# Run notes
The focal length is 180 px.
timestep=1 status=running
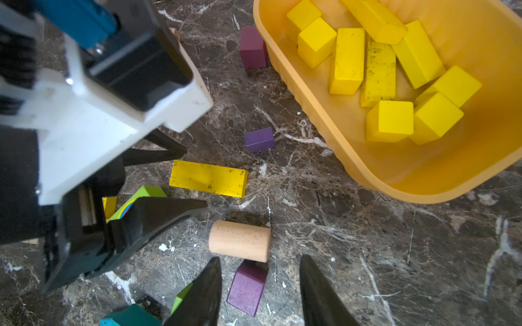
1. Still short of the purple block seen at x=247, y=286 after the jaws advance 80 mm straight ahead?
No.
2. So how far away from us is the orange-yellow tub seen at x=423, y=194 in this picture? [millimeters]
131 mm.
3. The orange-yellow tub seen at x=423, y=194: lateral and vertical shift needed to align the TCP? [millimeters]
Right by 116 mm, up by 9 mm.
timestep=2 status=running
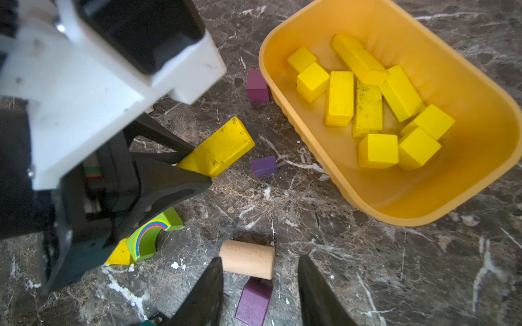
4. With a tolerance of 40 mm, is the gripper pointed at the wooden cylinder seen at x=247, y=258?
No.
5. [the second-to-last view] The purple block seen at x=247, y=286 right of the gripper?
No.
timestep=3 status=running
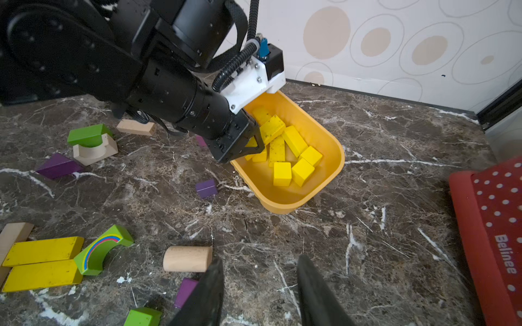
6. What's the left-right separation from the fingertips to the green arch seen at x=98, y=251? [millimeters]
Left by 232 mm.
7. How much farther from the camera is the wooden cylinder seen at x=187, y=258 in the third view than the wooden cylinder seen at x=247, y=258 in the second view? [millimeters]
51 mm.
